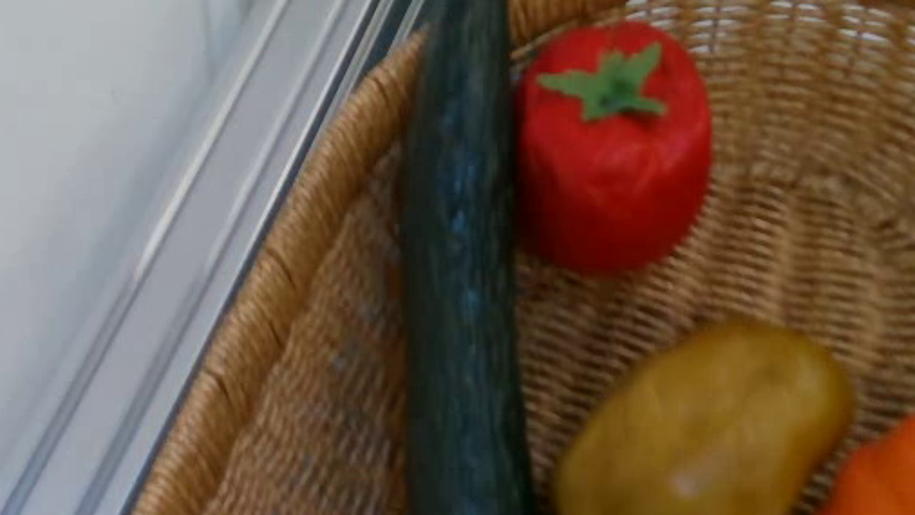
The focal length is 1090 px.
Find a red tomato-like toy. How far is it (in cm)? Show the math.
Pixel: (613, 109)
Edge pixels: (614, 26), (614, 270)
Size in the image = 270 - 26 = 244 px
Physical size ~ 7.8 cm
Distance = focal length * physical size / size in the image = 1090 * 7.8 / 244 = 34.8 cm
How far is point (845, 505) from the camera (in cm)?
28.0
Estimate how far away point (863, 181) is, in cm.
37.6
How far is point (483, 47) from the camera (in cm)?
33.5
